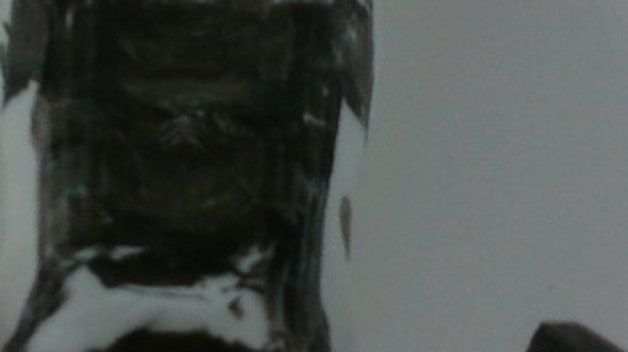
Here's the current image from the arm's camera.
As for the shoe seen at (190, 142) and the spot at (419, 229), the farther away is the spot at (419, 229).
The range from the camera to the spot at (409, 318) is 7.2 in.
How much farther the spot at (492, 268) is than the spot at (106, 188) from the camera: 3.0 in.
In camera coordinates, the spot at (371, 300) has a depth of 7.2 in.
The depth of the spot at (186, 184) is 4.3 in.
The depth of the spot at (21, 163) is 4.5 in.
The distance separating the spot at (21, 163) and the shoe seen at (190, 142) is roughly 0.8 in.
